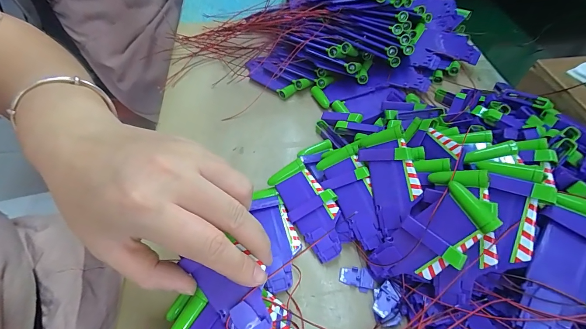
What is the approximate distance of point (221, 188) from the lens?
168mm

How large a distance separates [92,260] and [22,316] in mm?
94

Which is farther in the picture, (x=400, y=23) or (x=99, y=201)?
(x=400, y=23)

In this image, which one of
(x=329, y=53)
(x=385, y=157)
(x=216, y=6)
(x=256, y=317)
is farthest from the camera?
(x=216, y=6)

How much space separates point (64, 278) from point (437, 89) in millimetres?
462

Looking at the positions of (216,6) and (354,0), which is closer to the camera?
(354,0)

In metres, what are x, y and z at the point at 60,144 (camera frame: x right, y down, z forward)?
(-0.132, -0.011, 0.168)

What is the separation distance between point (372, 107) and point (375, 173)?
0.382ft

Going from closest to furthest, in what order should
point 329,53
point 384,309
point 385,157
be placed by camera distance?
point 384,309 → point 385,157 → point 329,53

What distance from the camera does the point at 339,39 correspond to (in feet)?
1.140

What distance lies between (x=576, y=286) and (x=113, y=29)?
0.828 metres

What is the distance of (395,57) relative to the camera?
35.3 cm

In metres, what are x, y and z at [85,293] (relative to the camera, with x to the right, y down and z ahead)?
(-0.212, 0.132, 0.303)

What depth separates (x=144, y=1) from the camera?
2.189 ft

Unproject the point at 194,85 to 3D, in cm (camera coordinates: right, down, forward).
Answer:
(-12.9, -10.4, 38.8)

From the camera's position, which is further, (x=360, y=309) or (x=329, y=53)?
(x=329, y=53)

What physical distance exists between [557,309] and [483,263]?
1.56 inches

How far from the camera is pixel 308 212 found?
0.840ft

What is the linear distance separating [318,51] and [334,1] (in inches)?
2.90

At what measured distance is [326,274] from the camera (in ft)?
0.796

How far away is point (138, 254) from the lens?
6.63 inches

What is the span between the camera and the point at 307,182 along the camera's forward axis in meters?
0.268

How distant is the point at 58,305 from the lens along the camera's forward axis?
0.914 feet
